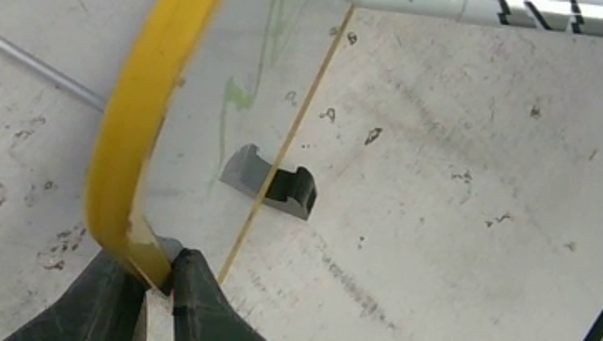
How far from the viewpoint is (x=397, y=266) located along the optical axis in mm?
335

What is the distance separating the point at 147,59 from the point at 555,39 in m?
0.35

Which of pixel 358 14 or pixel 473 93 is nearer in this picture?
pixel 358 14

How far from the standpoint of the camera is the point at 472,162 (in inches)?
14.13

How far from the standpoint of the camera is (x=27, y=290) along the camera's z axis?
0.26 m

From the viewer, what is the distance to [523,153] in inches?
14.76

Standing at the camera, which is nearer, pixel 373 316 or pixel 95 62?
pixel 95 62

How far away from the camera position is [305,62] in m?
0.32

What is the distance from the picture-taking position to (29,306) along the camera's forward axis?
25.5 cm

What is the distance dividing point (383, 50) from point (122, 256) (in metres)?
0.26

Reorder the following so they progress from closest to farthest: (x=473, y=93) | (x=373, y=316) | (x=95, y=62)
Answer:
1. (x=95, y=62)
2. (x=373, y=316)
3. (x=473, y=93)

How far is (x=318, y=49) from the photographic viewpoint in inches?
12.72

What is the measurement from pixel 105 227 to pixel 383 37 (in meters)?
0.27

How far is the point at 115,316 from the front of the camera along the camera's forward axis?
0.350 ft

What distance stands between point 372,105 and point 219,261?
0.10m

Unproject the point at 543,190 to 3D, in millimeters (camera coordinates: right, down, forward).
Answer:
(117, 10, 380)

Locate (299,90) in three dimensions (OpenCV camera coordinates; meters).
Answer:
(-0.002, -0.034, 0.317)

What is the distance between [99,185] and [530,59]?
1.100ft

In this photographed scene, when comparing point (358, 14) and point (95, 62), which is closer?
point (95, 62)

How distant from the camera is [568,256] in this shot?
1.262 feet

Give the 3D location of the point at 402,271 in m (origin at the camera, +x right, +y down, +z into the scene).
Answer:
(0.044, 0.046, 0.336)

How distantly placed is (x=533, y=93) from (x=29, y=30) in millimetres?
247

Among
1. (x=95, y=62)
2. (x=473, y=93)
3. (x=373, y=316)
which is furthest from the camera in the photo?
(x=473, y=93)
